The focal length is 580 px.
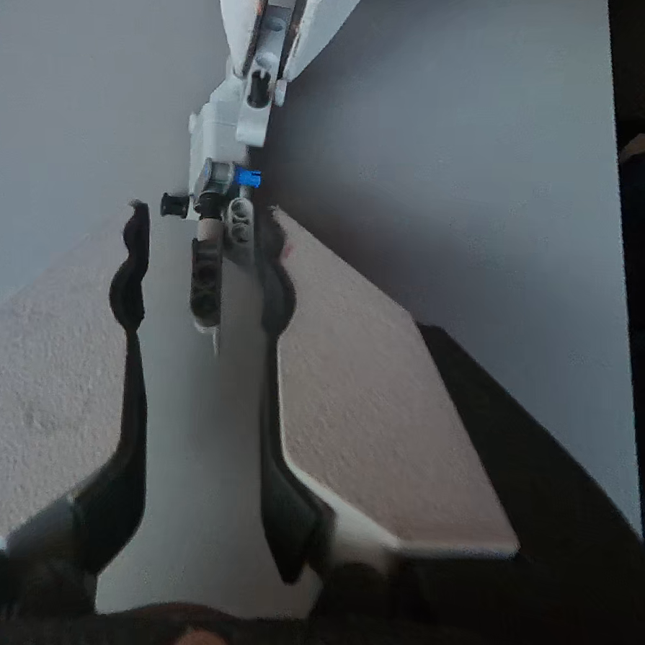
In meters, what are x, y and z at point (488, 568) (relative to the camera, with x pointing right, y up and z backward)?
(0.016, -0.025, -0.069)

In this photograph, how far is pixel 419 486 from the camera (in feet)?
0.248

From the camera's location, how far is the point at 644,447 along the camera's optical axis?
0.774 ft

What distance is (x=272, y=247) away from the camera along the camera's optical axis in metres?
0.118

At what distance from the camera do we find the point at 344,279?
4.26 inches

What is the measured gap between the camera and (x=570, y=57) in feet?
0.816

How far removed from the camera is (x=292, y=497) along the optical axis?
74 millimetres

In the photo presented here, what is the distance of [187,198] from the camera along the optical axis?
0.172 meters

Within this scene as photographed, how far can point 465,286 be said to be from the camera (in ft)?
0.673

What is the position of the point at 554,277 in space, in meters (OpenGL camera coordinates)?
(0.075, 0.018, -0.217)

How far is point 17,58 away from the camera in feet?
0.580
